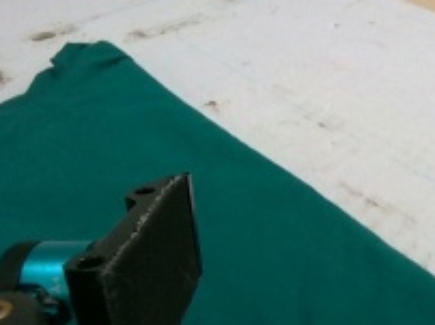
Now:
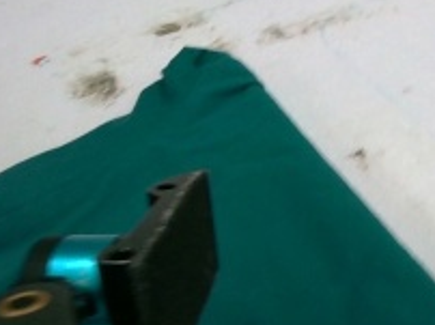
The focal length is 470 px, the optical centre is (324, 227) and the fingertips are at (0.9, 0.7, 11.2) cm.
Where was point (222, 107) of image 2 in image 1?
[109, 81]
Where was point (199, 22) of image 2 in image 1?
[71, 30]
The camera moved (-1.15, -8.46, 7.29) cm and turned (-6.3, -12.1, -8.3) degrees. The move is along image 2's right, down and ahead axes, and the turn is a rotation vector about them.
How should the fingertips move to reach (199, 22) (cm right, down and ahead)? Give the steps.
Match in image 1: (71, 30)
Lens distortion: small
With the camera's turn undone = (71, 30) rotated by (6.3, 12.1, 8.3) degrees = (210, -42)
Parallax in y = -42 - 22 = -64 px
Pixels from centre = -42 - 227 = -269 px
Depth = (focal length * move down - pixels from centre * move ahead) / parallax = (470 * (-8.46) - (-269) * 7.29) / (-64) = (-3976.2 - (-1961.01)) / (-64) = -2015.19 / (-64) = 31.5 cm
Right of the camera ≈ -8.5 cm
Down from the camera ≈ -13.9 cm
From the fingertips = (right, down, depth) - fingertips = (-8.5, -13.9, 31.5) - (0.9, 0.7, 11.2) = (-9.4, -14.6, 20.3) cm
Would closing now pinch that exact spot? no
